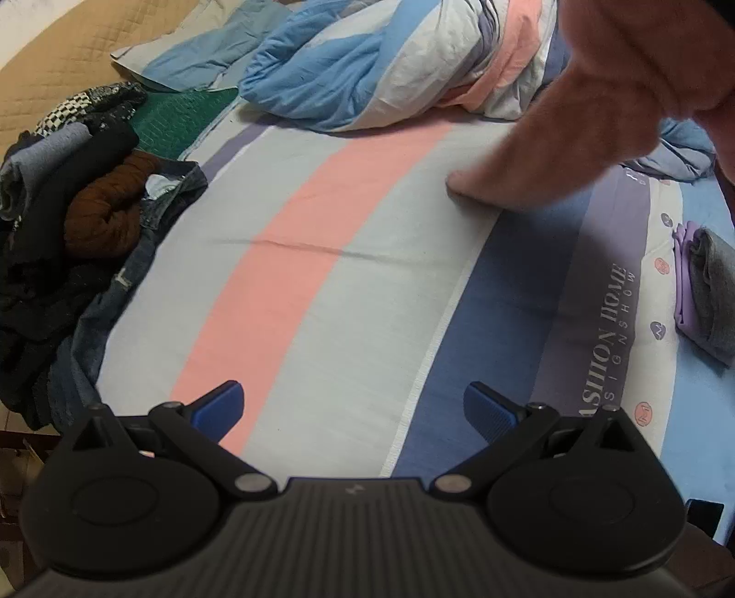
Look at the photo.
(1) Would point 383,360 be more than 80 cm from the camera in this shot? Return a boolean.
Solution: false
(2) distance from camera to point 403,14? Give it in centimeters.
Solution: Estimated at 49 cm.
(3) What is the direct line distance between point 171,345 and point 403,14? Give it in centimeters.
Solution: Close to 79 cm.
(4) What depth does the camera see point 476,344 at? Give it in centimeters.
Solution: About 45 cm.
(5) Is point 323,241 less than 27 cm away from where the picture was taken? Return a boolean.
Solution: false
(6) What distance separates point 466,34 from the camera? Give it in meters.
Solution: Roughly 0.46 m from the viewpoint.
